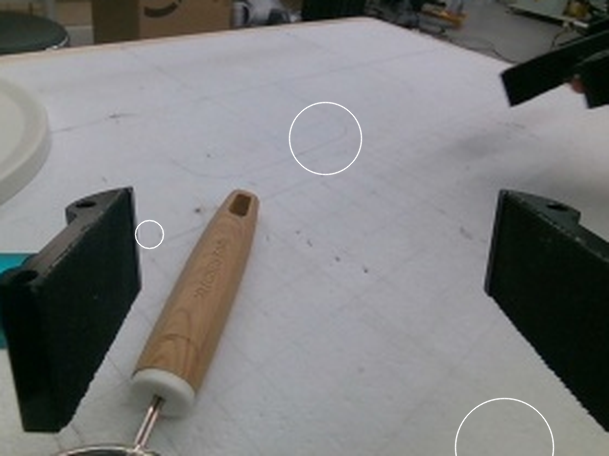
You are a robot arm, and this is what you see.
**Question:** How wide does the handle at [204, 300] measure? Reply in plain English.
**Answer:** Something like 22 mm.

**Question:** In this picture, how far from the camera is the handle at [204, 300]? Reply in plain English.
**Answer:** 174 mm.

